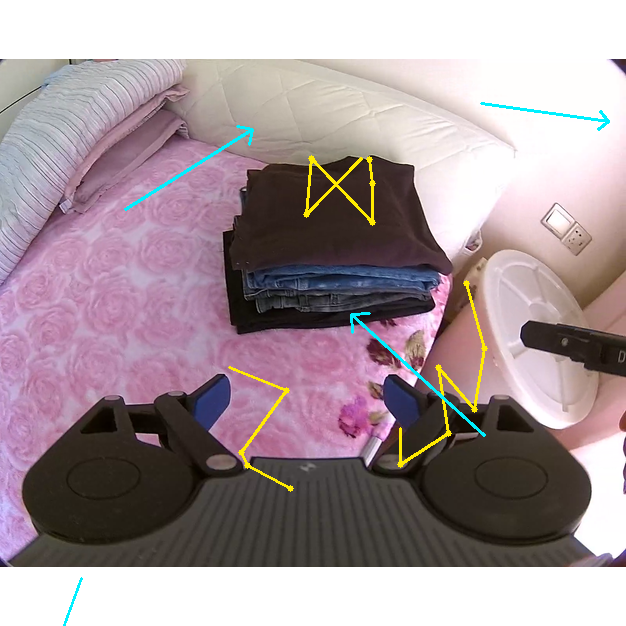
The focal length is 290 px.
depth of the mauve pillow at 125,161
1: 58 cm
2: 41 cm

1

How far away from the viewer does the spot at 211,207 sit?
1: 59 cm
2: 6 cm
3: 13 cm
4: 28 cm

1

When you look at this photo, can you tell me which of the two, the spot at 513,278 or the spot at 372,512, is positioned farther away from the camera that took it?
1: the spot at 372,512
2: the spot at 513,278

2

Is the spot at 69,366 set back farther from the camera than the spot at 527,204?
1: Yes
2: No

2

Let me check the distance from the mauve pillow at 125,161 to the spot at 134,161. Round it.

3 cm

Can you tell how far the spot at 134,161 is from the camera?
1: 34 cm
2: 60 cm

2

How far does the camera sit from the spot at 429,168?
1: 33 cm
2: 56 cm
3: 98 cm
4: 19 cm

2

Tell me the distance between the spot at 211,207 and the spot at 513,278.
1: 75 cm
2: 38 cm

1

